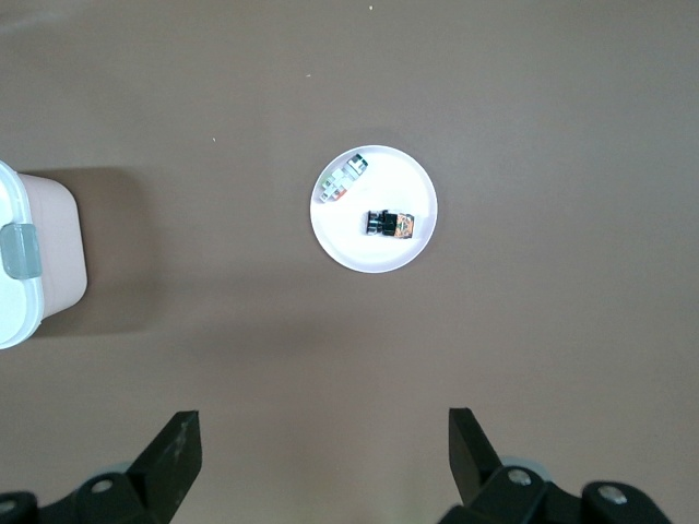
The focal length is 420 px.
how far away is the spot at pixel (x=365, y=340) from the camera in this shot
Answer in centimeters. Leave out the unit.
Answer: 65.6
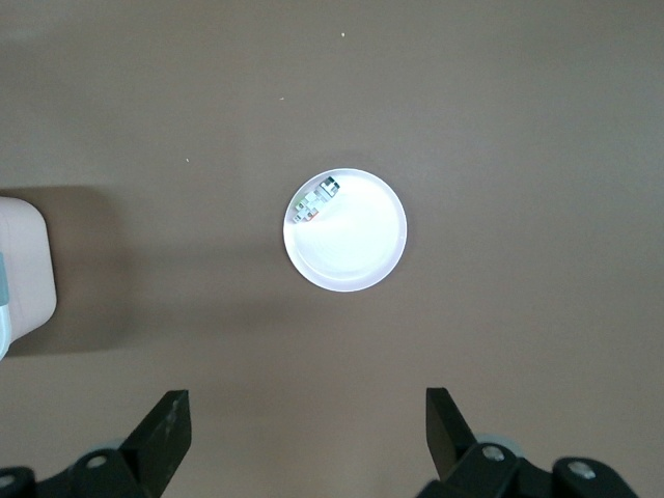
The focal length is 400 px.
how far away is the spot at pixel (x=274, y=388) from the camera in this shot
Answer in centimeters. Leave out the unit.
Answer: 64.4
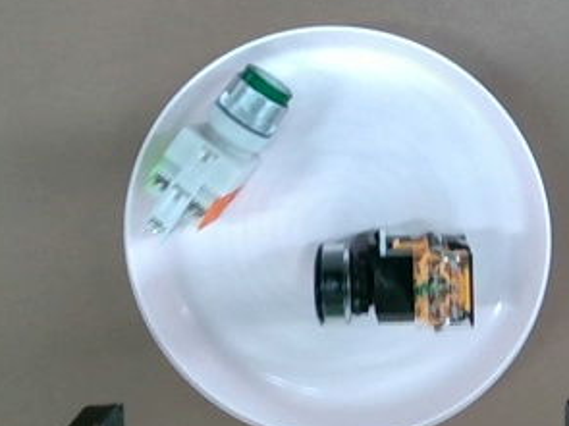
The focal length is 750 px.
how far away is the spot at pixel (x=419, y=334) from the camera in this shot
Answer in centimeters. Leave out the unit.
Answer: 34.2
